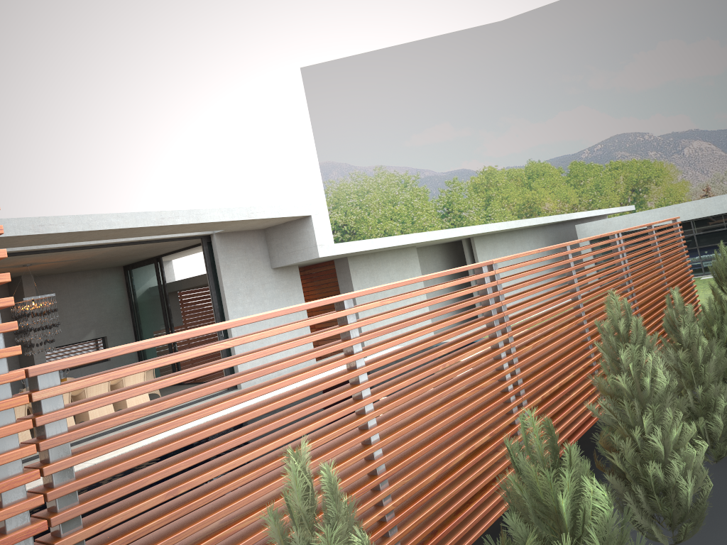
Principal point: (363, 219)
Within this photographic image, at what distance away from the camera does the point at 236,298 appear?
43.5 ft

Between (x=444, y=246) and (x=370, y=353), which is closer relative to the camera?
(x=370, y=353)

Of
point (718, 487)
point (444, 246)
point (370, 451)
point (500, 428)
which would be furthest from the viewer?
point (444, 246)

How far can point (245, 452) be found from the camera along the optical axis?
2880 millimetres

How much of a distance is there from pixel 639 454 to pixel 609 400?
0.42 metres

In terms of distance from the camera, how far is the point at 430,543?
12.2 ft

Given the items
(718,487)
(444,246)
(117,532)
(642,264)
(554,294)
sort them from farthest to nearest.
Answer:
1. (444,246)
2. (642,264)
3. (718,487)
4. (554,294)
5. (117,532)

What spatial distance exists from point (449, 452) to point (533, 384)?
5.18ft

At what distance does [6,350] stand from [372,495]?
2128 millimetres

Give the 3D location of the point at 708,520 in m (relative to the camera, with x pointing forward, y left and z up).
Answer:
(6.13, -3.37, -2.94)

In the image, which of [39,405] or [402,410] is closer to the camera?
[39,405]

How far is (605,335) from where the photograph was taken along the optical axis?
487 cm

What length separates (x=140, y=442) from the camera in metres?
9.45

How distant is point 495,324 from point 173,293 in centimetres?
1429

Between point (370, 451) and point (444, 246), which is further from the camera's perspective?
point (444, 246)

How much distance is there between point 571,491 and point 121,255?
41.0 ft

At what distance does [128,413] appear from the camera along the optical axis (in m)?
2.44

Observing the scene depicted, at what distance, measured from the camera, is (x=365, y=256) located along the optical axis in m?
17.0

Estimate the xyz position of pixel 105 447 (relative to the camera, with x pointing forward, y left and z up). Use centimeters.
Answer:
(234, 96, -85)

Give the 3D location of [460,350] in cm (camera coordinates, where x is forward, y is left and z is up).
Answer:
(463, -71, -97)

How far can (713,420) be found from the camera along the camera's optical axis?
237 inches

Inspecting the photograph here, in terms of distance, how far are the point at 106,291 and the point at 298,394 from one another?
14490 millimetres

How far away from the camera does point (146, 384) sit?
2549 mm
